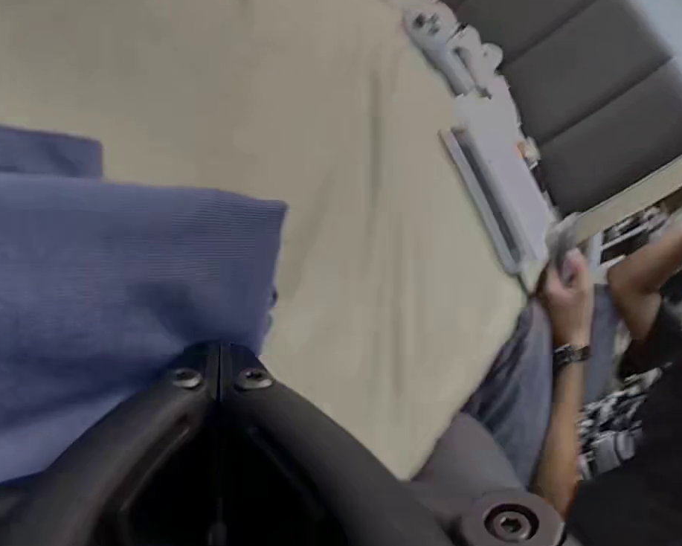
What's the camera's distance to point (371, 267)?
22 cm
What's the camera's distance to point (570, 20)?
64 cm
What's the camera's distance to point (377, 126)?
29 cm
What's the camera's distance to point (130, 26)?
15 cm
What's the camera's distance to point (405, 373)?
21 cm
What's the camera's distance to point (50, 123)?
11 cm
